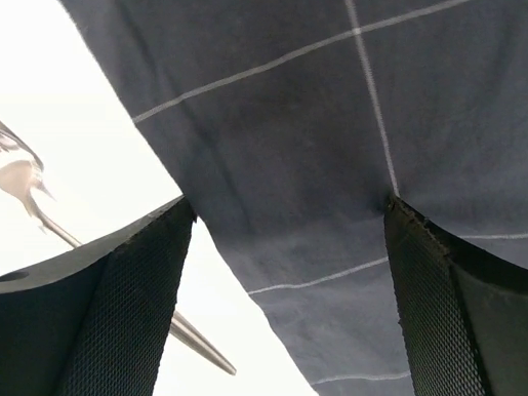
Q: What lateral offset separates the fork located at (2, 155) from the gripper's fingertips? Use cm. Format: JSON Use signs: + is right.
A: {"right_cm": -11.0}
Q: What advance is still needed to bring the fingertips level with the fork located at (2, 155)? Use cm. Format: JSON
A: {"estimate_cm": 1.5}
